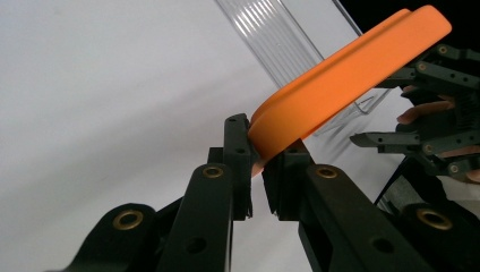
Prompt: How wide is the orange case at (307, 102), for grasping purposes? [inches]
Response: 0.7

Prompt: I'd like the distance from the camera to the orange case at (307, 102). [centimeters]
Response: 8.1

